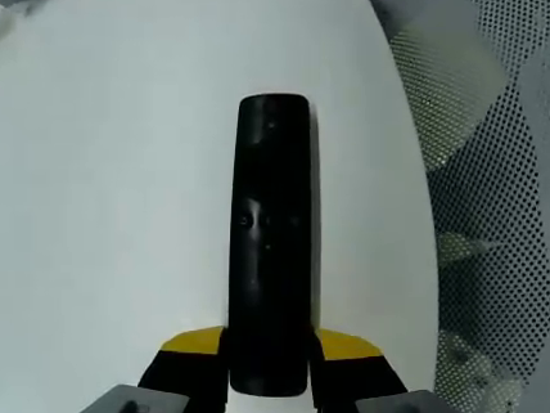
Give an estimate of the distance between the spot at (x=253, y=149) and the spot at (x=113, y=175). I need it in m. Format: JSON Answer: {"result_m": 0.094}
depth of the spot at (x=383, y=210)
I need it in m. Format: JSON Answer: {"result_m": 0.135}
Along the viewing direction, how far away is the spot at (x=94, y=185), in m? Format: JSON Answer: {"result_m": 0.145}
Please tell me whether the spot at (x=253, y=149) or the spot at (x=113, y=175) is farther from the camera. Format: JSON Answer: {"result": "spot at (x=113, y=175)"}
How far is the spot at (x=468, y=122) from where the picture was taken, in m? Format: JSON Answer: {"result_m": 0.140}
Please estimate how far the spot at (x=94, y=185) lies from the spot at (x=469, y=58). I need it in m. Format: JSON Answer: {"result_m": 0.258}
